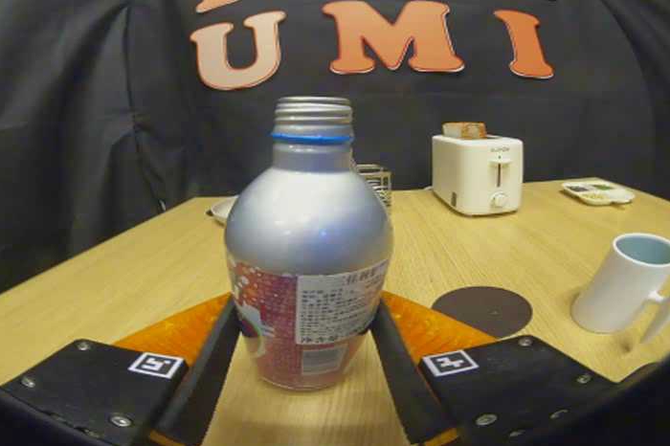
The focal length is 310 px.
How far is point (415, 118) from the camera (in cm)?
76.4
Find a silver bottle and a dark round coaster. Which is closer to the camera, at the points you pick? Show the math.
Silver bottle: pixel (307, 231), depth: about 9.8 cm
Dark round coaster: pixel (490, 307), depth: about 23.4 cm
Comparison: 9.8 < 23.4
Answer: silver bottle
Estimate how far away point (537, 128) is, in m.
0.668
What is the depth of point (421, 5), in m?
0.663
